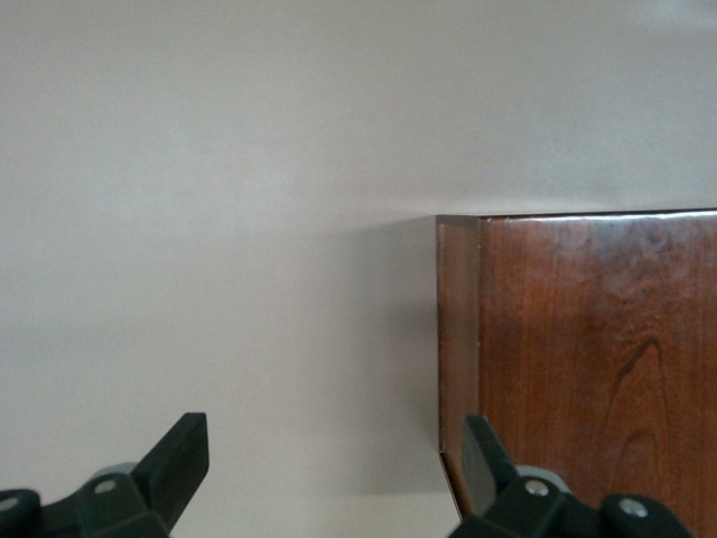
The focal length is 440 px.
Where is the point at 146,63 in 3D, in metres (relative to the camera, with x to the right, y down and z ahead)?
(-0.280, -0.273, 0.558)

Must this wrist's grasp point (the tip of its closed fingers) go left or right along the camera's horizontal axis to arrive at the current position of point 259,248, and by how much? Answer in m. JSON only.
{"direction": "left", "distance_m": 0.129}

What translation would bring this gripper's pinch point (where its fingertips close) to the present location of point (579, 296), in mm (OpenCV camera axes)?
(205, -42, 221)

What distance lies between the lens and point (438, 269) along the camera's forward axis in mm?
584

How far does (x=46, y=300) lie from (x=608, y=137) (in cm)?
79.9

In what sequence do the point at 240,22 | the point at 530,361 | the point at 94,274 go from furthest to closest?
the point at 94,274 > the point at 240,22 > the point at 530,361

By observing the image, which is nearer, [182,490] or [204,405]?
[182,490]

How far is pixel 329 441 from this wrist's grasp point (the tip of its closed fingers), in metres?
0.500

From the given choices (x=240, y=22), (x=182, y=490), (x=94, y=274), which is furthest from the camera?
(x=94, y=274)

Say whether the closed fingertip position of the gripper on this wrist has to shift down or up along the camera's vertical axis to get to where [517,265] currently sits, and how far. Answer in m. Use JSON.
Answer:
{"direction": "up", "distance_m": 0.070}

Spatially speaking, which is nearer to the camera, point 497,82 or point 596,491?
point 596,491

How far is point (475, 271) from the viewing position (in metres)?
0.390

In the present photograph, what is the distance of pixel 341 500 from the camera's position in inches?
25.26

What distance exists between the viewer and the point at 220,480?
0.636 metres

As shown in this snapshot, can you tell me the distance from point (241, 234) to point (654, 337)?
1.594ft

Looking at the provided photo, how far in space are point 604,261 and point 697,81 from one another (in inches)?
14.93

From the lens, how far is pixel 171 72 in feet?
1.836

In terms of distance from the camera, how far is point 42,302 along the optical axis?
0.598 meters

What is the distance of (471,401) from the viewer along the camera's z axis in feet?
1.407

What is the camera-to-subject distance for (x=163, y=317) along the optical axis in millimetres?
603

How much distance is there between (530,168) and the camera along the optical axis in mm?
579

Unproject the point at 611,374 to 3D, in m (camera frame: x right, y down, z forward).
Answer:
(0.229, 0.093, 0.396)

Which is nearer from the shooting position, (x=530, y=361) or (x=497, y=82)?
(x=530, y=361)

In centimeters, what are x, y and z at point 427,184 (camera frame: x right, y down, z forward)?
(8.7, -12.0, 58.1)

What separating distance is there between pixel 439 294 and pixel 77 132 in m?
0.525

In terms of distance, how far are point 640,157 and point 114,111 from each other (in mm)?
701

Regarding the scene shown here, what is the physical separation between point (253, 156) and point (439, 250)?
27.6 cm
